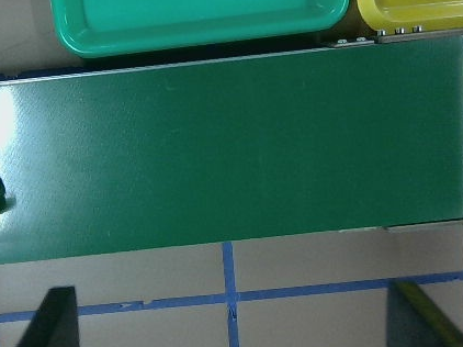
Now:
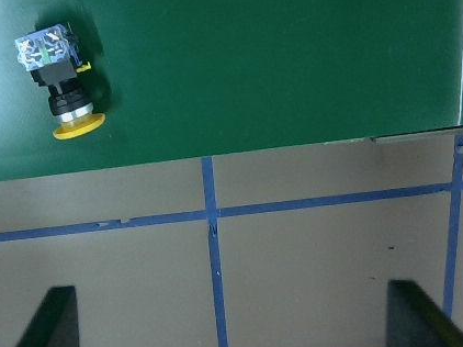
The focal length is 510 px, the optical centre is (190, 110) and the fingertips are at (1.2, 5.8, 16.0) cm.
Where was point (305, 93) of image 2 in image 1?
[316, 185]
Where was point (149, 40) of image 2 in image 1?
[168, 134]
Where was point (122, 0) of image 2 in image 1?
[144, 99]
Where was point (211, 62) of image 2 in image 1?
[226, 155]
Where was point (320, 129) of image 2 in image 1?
[329, 218]
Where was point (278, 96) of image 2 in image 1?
[291, 187]
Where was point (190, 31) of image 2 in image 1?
[206, 127]
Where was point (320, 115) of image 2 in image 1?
[332, 206]
